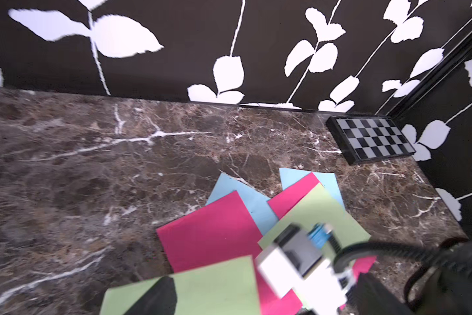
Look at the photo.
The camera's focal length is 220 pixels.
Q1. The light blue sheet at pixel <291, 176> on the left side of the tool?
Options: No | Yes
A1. No

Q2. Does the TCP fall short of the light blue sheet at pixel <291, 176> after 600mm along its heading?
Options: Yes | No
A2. No

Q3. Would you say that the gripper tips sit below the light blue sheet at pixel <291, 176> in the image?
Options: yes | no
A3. yes

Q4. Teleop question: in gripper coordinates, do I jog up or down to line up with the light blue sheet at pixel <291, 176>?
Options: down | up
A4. down

